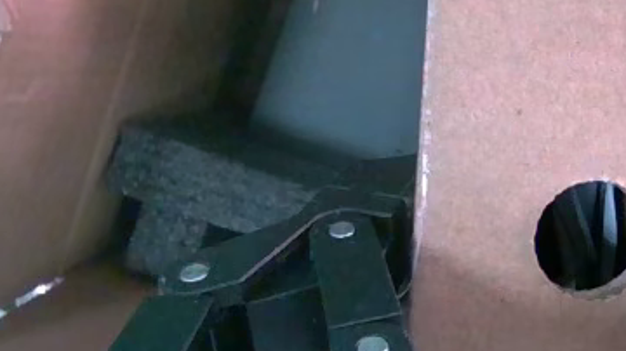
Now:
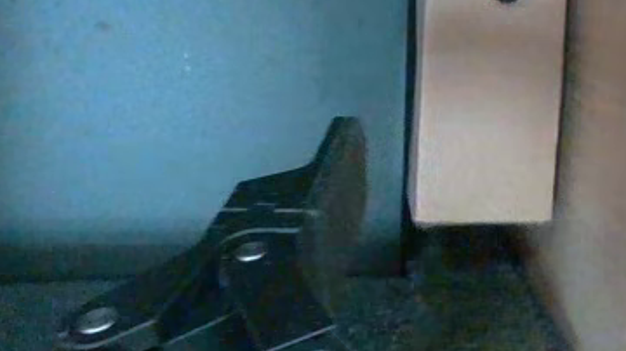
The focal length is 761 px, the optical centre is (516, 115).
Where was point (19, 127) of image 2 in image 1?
[304, 69]
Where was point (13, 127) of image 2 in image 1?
[301, 68]
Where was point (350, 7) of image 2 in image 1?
hidden
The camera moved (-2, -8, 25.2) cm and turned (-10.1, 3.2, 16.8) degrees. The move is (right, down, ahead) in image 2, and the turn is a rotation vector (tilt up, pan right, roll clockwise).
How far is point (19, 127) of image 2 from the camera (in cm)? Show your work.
Same point in image 1: (304, 69)
Lens distortion: small
Without the rotation = (304, 69) rotated by (10.1, -3.2, -16.8) degrees = (229, 4)
Shift in x = 229 − 19 = 210 px
Pixels from centre = 229 − 516 = -287 px
Depth = (focal length × move right − pixels from centre × move ahead) / shift = (761 × (-2) − (-287) × 25.2) / 210 = (-1522 − (-7232.4)) / 210 = 5710.4 / 210 = 27.2 cm
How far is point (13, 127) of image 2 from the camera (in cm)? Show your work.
Same point in image 1: (301, 68)
Lens distortion: small
Without the rotation = (301, 68) rotated by (10.1, -3.2, -16.8) degrees = (226, 4)
Shift in x = 226 − 13 = 213 px
Pixels from centre = 226 − 516 = -290 px
Depth = (focal length × move right − pixels from centre × move ahead) / shift = (761 × (-2) − (-290) × 25.2) / 213 = (-1522 − (-7308)) / 213 = 5786 / 213 = 27.2 cm
